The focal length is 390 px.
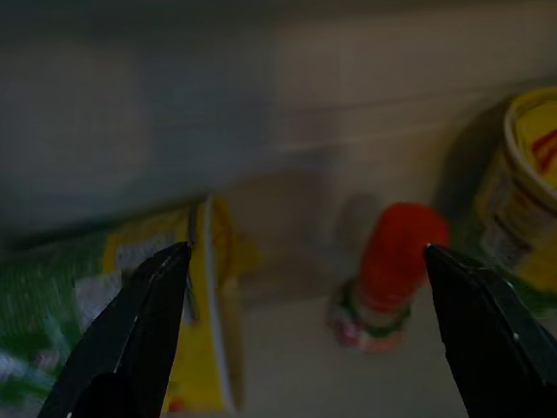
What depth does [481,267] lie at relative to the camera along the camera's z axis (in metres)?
0.087

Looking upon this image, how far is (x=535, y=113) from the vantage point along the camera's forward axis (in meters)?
0.183

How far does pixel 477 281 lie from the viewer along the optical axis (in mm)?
81

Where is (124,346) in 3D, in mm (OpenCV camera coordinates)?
(-27, 25, 69)

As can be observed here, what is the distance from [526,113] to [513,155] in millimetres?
26

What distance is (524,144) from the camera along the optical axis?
181 mm

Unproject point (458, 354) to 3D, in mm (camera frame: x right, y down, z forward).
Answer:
(41, 33, 87)

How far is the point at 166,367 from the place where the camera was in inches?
3.22

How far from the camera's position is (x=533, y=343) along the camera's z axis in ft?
0.224

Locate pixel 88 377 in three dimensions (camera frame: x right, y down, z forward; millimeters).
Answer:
(-31, 28, 63)

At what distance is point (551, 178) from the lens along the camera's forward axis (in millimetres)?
183

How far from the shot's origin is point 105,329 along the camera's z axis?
6.9 cm

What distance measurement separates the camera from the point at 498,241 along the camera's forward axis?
7.73 inches
